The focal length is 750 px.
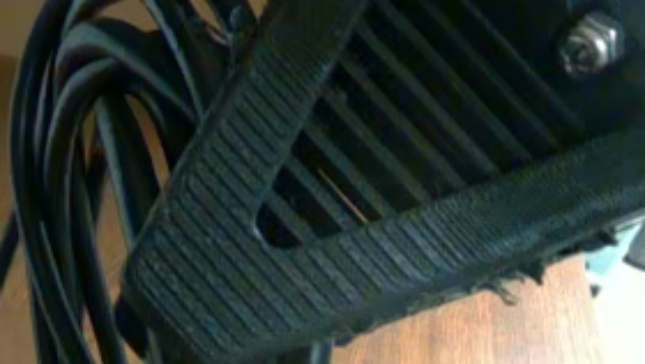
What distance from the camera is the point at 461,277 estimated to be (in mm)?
89

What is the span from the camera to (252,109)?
88 mm

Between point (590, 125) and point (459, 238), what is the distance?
2.1cm

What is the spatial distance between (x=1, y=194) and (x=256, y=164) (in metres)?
0.625

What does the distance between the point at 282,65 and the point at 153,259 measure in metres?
0.027

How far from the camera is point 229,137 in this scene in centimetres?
8.7

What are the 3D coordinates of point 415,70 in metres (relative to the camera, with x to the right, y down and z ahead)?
(0.011, -0.013, 0.094)

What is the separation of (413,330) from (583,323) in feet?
0.513

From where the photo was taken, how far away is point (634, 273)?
2.265m

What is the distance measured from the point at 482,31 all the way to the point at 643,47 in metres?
0.019

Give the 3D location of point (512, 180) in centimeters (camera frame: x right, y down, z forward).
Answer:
(2.2, 0.0, 9.0)

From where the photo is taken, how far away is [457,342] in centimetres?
59.1

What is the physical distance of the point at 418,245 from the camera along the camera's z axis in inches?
3.46

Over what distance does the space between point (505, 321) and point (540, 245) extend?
56.0 centimetres

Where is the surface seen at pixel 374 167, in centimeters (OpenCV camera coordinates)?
(0.6, -0.2, 9.1)

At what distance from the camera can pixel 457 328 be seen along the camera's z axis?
60.5cm

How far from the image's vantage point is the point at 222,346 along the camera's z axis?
8.1 centimetres

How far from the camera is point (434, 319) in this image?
61.2 cm
